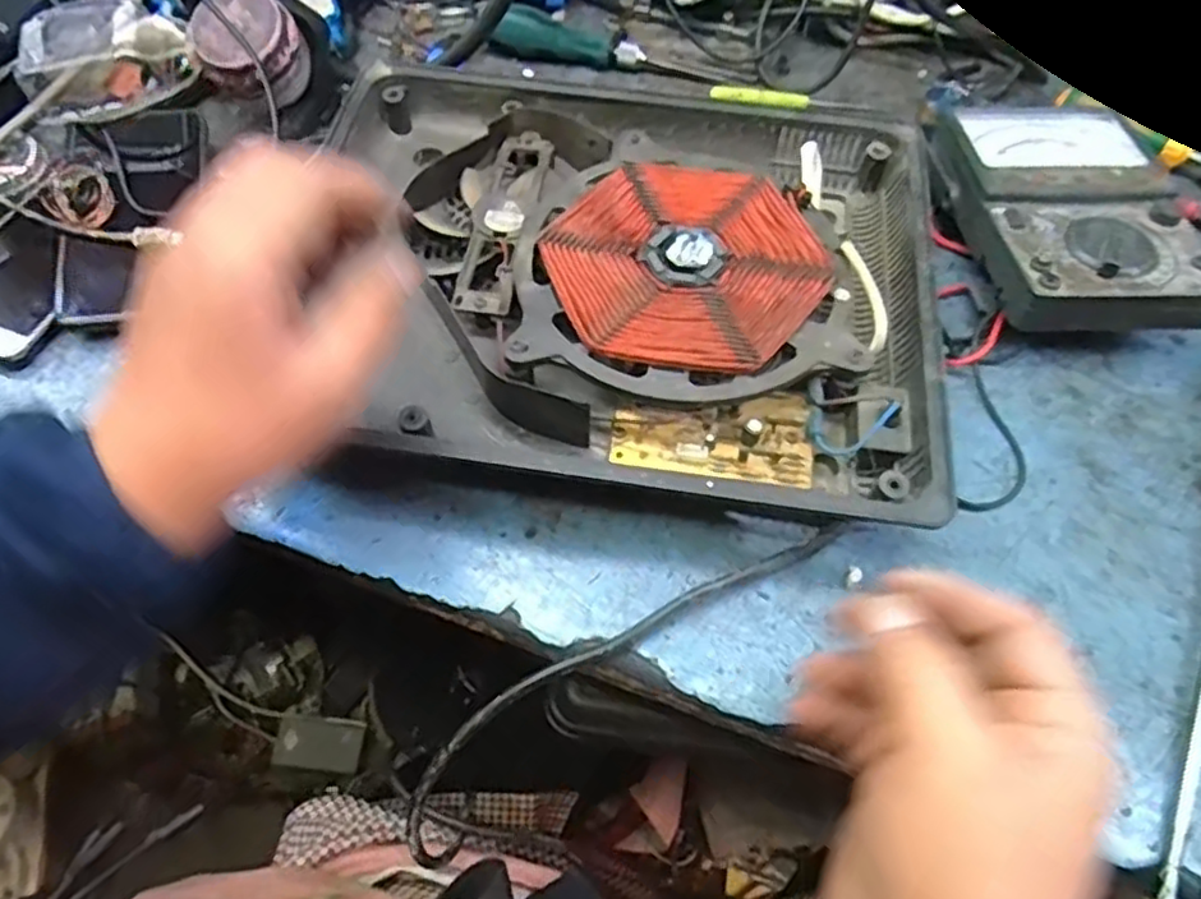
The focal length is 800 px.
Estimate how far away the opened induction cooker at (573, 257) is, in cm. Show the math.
Opposite edges: (324, 145), (926, 213)
True size ≈ 33.7 cm
Size in the image = √((926 − 324)² + (213 − 145)²) = 606 px
Depth = focal length × true size ÷ size in the image = 800 × 33.7 ÷ 606 = 44.5 cm
